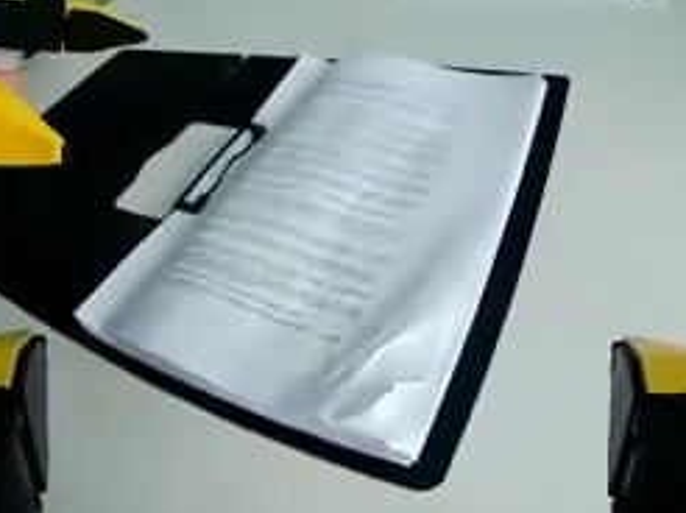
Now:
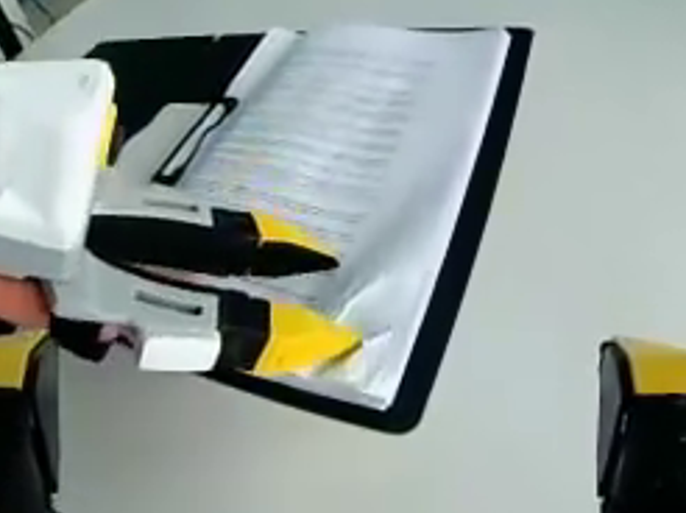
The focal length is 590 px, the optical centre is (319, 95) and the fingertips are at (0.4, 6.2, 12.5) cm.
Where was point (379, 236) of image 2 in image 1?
[409, 280]
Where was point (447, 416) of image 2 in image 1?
[470, 473]
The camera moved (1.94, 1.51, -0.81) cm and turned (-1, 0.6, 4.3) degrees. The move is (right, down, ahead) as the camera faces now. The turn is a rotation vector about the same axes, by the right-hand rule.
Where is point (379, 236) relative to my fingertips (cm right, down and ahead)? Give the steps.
Same point in image 1: (409, 280)
Lens distortion: too large to triangulate
Depth by eye ≈ 30.1 cm
Right of the camera ≈ 3.1 cm
Down from the camera ≈ 7.4 cm
Offset = (right, down, depth) - fingertips = (3.1, 7.4, 30.1) - (0.4, 6.2, 12.5) = (2.7, 1.2, 17.6) cm
Between the fingers? no
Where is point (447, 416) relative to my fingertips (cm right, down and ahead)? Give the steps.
Same point in image 1: (470, 473)
Lens distortion: too large to triangulate
Depth by eye ≈ 21.6 cm
Right of the camera ≈ 5.3 cm
Down from the camera ≈ 13.4 cm
Offset = (right, down, depth) - fingertips = (5.3, 13.4, 21.6) - (0.4, 6.2, 12.5) = (4.9, 7.2, 9.1) cm
Between the fingers? no
